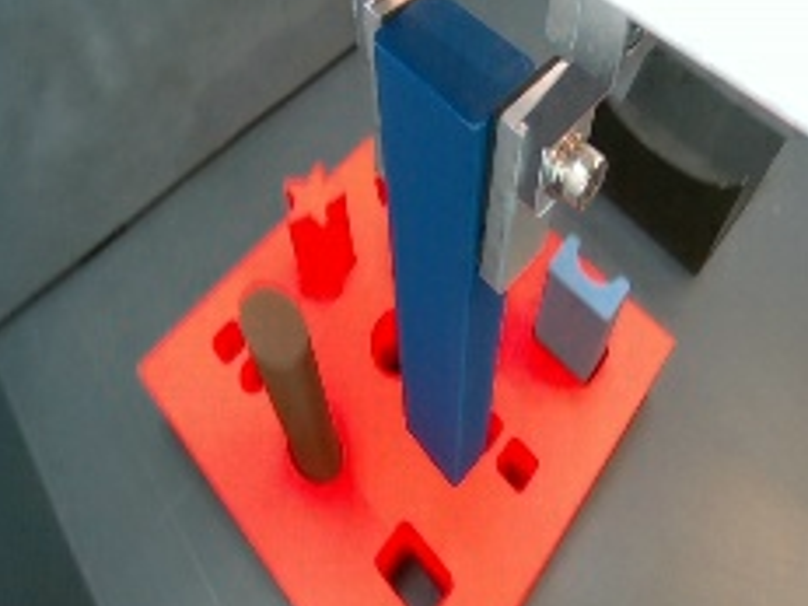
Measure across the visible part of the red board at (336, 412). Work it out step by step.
Physical size ≈ 24.0 cm
Opposite edges: (185, 320), (555, 546)
Apparent size = √((555 - 185)² + (546 - 320)²) = 434 px
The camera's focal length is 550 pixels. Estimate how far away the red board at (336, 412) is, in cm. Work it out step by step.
Distance from the camera = focal length · physical size / apparent size = 550 · 24.0 / 434 = 30.4 cm
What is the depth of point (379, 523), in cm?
28.8
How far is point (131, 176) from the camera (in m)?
0.432
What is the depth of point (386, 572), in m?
0.309
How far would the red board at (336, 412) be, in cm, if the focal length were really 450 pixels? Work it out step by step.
Distance from the camera = focal length · physical size / apparent size = 450 · 24.0 / 434 = 24.9 cm
